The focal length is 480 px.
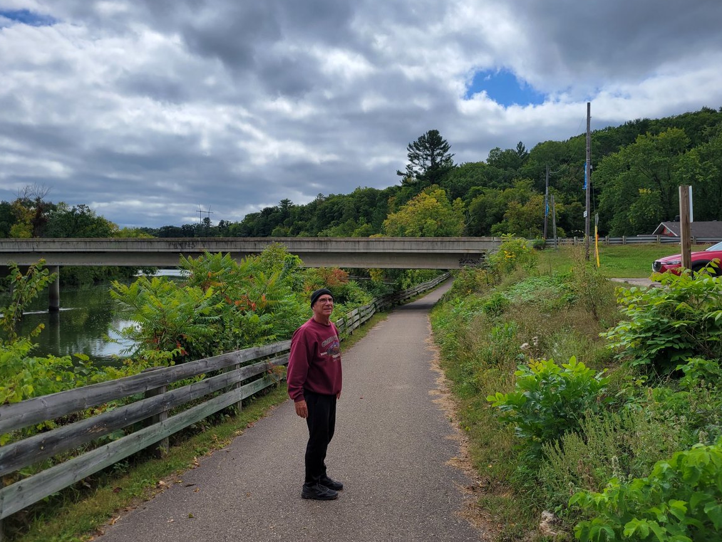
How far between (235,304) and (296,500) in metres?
5.97

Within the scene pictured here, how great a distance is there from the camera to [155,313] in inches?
278

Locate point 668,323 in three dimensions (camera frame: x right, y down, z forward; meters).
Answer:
(3.62, 0.62, 5.69)

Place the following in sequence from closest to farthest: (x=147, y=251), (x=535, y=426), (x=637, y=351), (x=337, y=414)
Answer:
(x=535, y=426) < (x=637, y=351) < (x=337, y=414) < (x=147, y=251)

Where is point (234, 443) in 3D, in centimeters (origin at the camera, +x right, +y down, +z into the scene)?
(-169, 230, 644)

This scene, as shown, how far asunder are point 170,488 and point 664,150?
80260 millimetres

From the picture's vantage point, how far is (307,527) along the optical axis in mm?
4045

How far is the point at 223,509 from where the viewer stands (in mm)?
4383

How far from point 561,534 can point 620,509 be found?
32.0 inches

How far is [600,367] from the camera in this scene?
684 centimetres

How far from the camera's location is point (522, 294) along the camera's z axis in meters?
14.6

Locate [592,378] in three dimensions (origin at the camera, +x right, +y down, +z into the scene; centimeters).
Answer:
(249, 115, 520)

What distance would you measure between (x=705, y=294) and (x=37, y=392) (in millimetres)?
7371

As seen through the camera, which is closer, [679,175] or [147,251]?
[147,251]

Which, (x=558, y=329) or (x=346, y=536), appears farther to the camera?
(x=558, y=329)

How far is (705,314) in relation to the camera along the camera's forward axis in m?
5.49

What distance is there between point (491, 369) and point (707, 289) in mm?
3949

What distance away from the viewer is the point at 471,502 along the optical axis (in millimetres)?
4605

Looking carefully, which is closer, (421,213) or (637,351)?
(637,351)

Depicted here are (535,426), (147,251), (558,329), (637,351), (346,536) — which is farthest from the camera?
(147,251)

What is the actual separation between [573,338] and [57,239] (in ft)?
144

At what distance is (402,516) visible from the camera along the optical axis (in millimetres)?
4294

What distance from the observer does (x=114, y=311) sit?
335 inches
